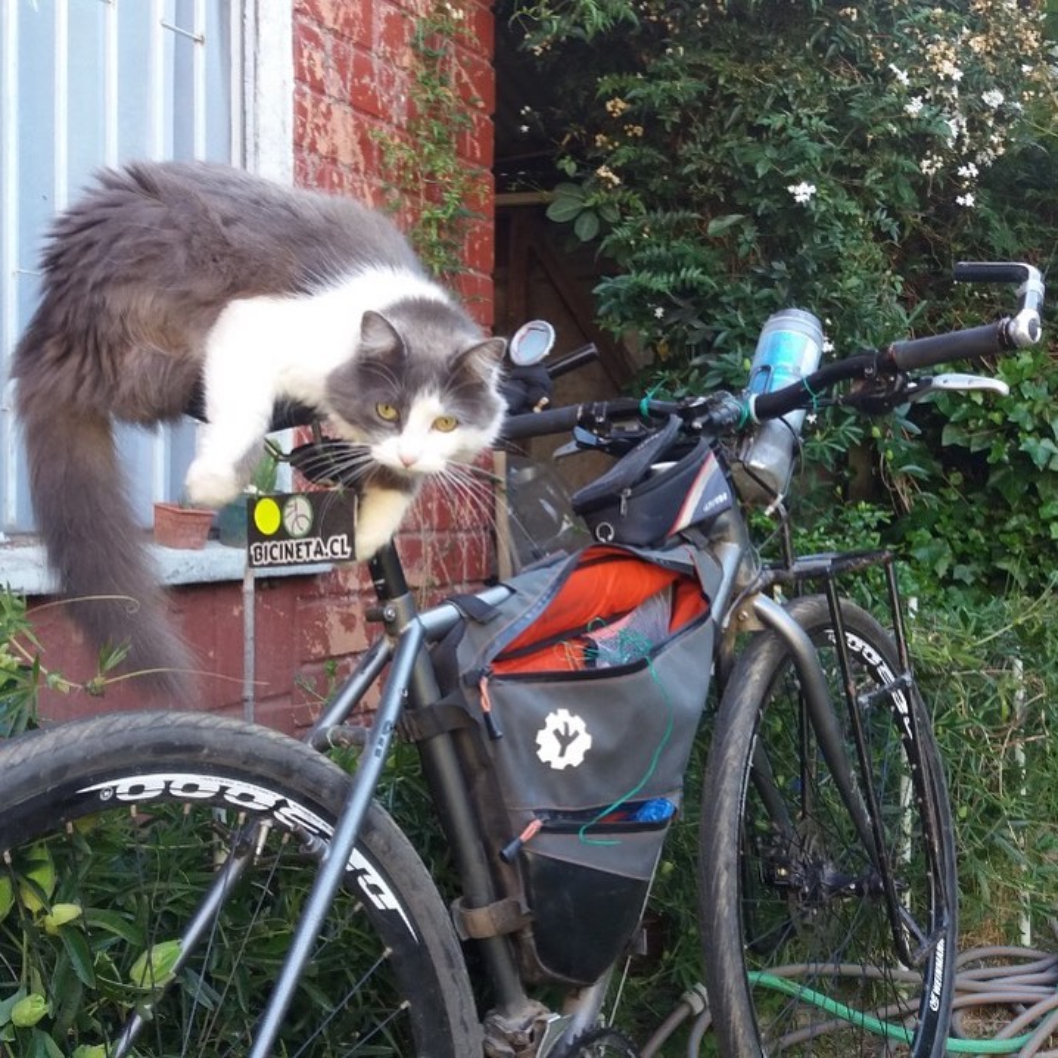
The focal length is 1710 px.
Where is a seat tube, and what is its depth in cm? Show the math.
Position in the image: (448, 783)
Opposite edges: (382, 548), (515, 1013)
Size in the image = √((515 − 382)² + (1013 − 548)²) = 484 px
True size ≈ 47.9 cm
Distance from the camera = focal length × true size / size in the image = 1710 × 47.9 / 484 = 169.2 cm
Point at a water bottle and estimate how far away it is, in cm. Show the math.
Position in the image: (768, 376)
Opposite edges: (758, 501), (796, 308)
Size in the image = √((796 − 758)² + (501 − 308)²) = 197 px
True size ≈ 24.2 cm
Distance from the camera = focal length × true size / size in the image = 1710 × 24.2 / 197 = 210.1 cm
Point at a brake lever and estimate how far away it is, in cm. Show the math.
Position in the image: (601, 441)
Opposite edges: (551, 453), (649, 433)
Size in the image = √((649 − 551)² + (453 − 433)²) = 100 px
True size ≈ 11.4 cm
Distance from the camera = focal length × true size / size in the image = 1710 × 11.4 / 100 = 194.9 cm
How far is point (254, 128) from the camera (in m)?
2.493
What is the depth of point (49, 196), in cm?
223.7
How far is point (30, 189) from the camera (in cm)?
221.7
